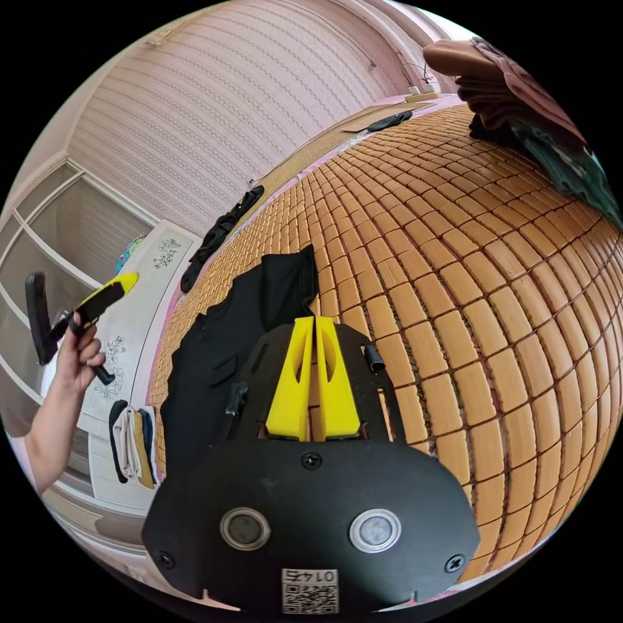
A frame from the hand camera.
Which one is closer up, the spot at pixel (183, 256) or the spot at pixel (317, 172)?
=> spot at pixel (317, 172)
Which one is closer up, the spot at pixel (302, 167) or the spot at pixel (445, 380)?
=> spot at pixel (445, 380)
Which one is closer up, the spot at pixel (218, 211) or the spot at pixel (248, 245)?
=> spot at pixel (248, 245)
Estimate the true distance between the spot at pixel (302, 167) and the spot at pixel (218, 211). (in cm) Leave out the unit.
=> 140.1
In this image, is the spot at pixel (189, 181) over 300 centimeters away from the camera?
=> no
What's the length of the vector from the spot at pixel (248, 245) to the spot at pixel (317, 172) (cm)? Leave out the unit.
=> 33.2
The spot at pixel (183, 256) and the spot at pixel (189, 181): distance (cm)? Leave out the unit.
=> 77.7
